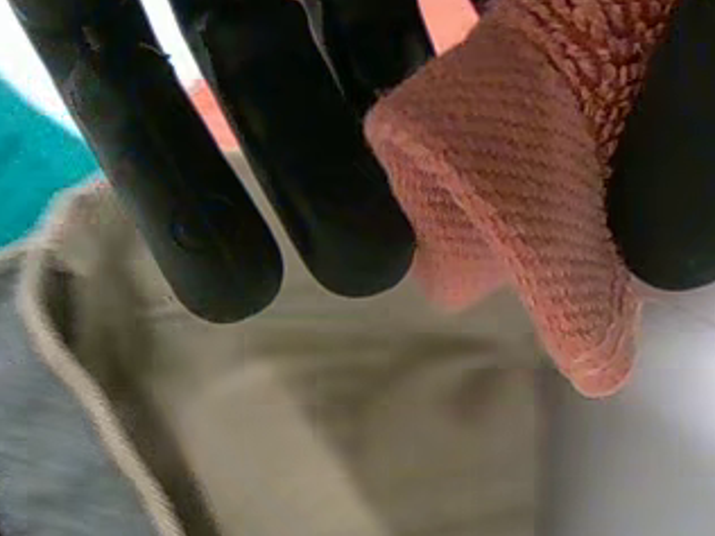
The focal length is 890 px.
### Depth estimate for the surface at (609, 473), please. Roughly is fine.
It's about 25 cm away.

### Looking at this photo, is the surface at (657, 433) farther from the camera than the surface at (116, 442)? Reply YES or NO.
YES.

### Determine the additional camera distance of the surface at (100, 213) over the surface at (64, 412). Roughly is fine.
3 cm farther.

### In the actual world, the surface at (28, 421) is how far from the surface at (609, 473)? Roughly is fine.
Estimated: 16 cm.

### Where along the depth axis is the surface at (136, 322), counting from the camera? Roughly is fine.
Approximately 19 cm.

